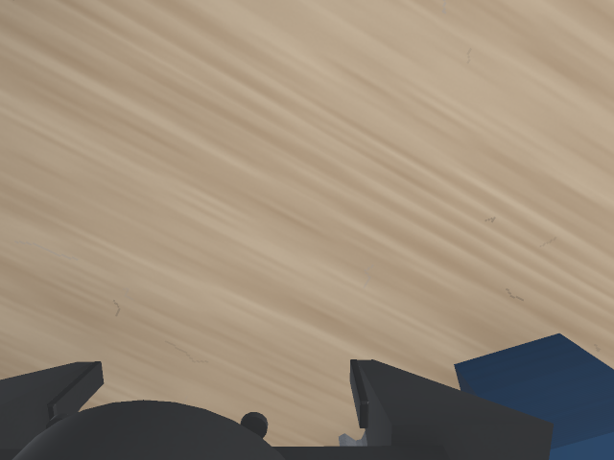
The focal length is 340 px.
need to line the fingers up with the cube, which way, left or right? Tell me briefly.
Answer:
Going by the photo, right.
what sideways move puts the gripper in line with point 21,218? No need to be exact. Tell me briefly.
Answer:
Best guess: 67 mm left.
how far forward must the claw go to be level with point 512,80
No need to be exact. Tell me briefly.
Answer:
Roughly 9 mm ahead of the tips.
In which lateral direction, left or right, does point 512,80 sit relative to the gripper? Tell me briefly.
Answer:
Right, judging by the image.
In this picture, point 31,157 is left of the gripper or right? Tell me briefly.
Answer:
left
